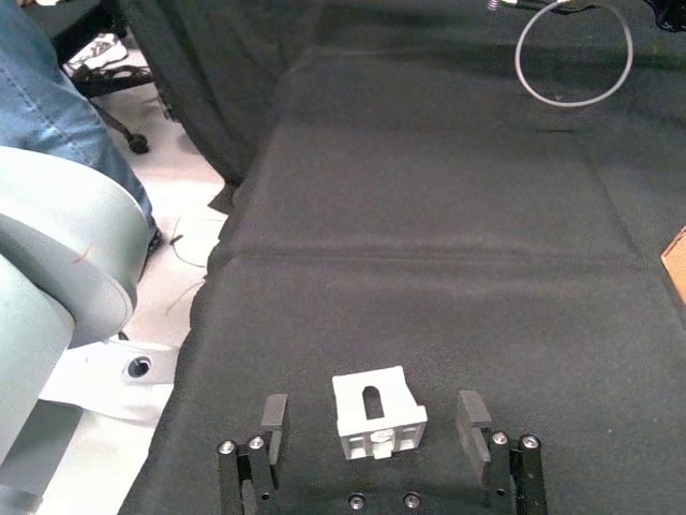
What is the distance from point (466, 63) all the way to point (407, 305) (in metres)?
0.28

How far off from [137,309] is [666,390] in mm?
1119

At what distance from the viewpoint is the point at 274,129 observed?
360mm

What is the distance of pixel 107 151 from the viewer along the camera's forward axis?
3.139 ft

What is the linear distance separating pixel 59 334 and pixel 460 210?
29.7 centimetres

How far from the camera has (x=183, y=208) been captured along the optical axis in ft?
4.29

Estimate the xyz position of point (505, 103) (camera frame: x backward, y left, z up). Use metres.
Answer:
(-0.362, -0.141, 0.134)

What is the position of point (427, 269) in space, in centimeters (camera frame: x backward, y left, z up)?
(-25.9, -5.2, -0.7)

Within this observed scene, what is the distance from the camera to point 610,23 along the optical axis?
434 millimetres

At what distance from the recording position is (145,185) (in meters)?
1.39

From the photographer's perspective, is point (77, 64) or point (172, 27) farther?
point (77, 64)

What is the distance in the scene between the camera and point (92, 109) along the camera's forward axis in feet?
3.04

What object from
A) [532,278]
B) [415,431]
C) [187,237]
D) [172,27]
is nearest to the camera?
[415,431]

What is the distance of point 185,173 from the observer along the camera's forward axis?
1405 millimetres

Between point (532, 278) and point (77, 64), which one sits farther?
point (77, 64)

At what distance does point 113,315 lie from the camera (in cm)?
31.7

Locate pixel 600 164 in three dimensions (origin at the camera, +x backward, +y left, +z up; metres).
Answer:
(-0.310, -0.191, 0.069)

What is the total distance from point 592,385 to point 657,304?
0.230ft

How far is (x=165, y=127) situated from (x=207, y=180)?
15.11 inches

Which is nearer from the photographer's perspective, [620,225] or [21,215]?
[21,215]

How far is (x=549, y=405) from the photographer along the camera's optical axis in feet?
0.67

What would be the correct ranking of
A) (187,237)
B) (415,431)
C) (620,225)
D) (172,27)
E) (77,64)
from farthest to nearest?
1. (77,64)
2. (187,237)
3. (172,27)
4. (620,225)
5. (415,431)

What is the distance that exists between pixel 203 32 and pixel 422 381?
0.98 m
